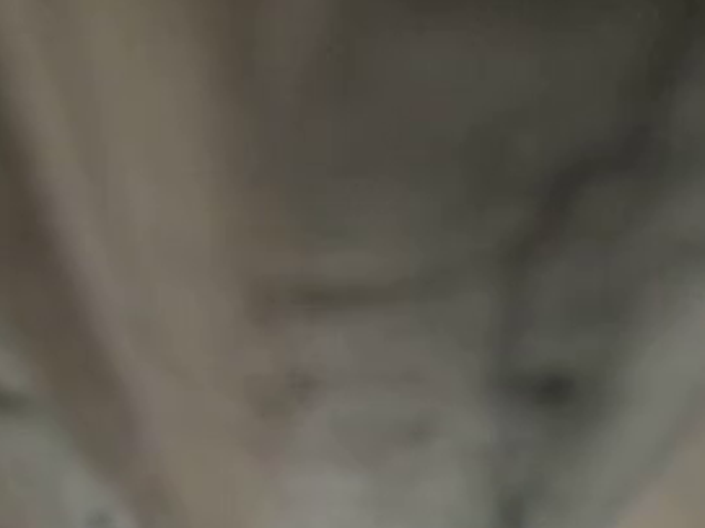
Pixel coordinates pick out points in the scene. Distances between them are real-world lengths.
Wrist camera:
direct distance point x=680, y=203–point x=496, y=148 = 9 mm.
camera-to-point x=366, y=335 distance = 41 mm.
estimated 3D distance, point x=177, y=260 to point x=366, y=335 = 10 mm.
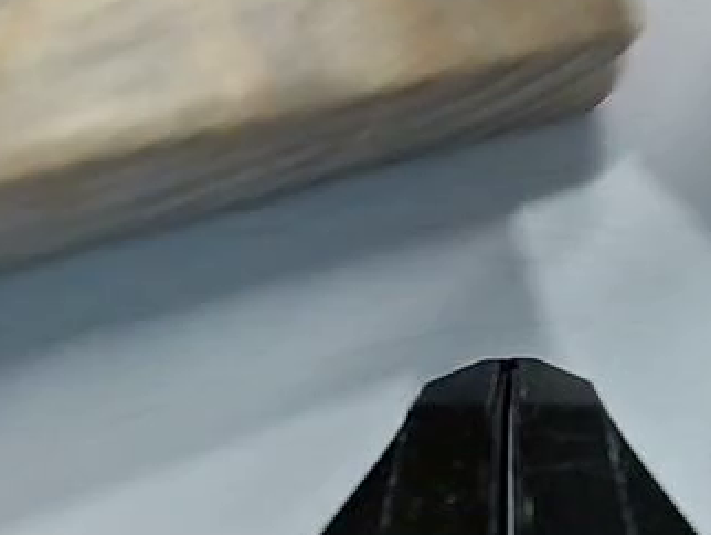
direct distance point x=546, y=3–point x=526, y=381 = 64 mm.
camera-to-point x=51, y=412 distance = 107 mm.
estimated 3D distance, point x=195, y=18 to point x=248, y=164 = 20 mm.
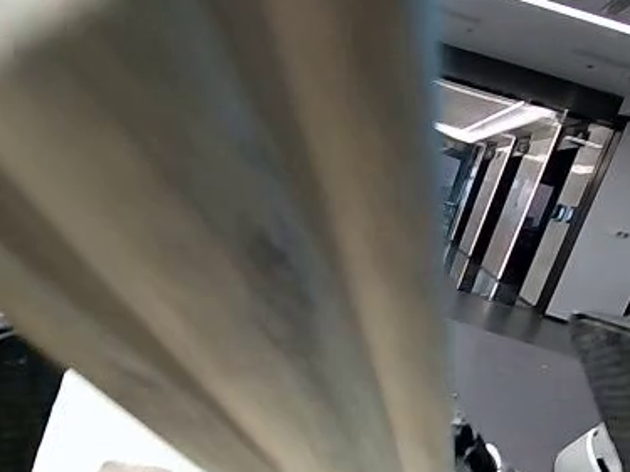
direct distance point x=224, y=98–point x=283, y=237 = 20 mm.
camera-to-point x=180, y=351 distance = 78 mm.
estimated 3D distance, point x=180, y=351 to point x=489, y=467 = 463 mm.
